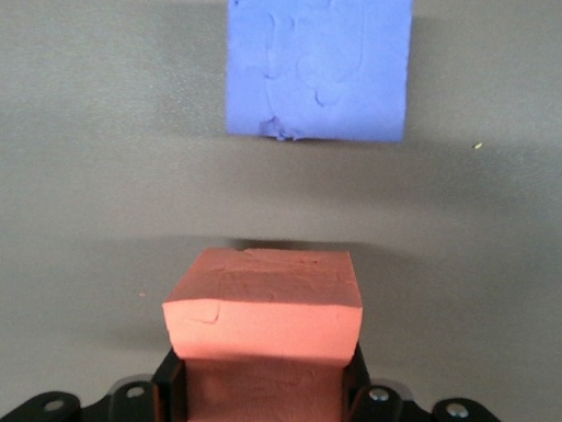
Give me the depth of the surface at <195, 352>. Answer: The surface at <195, 352> lies at roughly 136 mm from the camera.
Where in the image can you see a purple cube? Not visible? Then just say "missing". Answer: <320, 46>
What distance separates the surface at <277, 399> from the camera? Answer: Relative to the camera, the surface at <277, 399> sits at a depth of 137 mm.
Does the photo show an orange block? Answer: yes
